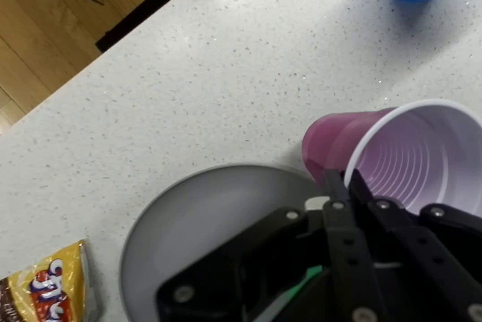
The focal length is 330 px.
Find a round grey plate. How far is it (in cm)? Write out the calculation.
Pixel: (206, 208)
Opposite edges: (120, 287), (276, 168)
Span in pixels = sqrt((276 - 120)^2 + (287 - 168)^2) = 196 px
Real span ≈ 20.5 cm
Depth = focal length * real span / span in pixels = 330 * 20.5 / 196 = 34.5 cm
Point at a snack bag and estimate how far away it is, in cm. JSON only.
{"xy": [44, 294], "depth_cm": 33.3}
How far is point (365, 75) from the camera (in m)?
0.329
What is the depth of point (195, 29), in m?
0.307
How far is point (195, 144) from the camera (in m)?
0.331
